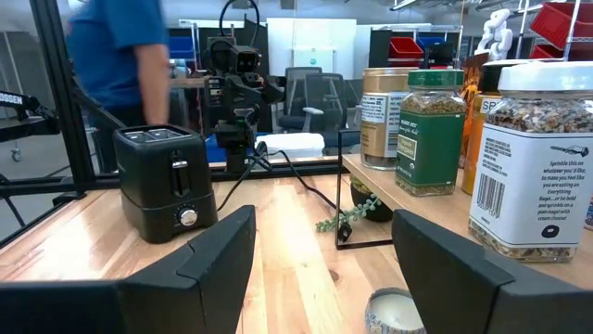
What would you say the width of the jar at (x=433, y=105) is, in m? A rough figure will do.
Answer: 0.05
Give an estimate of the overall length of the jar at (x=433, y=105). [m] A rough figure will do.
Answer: 0.11
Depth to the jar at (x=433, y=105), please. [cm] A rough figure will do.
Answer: 24
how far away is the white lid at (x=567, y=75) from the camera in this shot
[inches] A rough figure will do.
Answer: 5
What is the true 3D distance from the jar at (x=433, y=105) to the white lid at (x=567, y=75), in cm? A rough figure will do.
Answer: 10
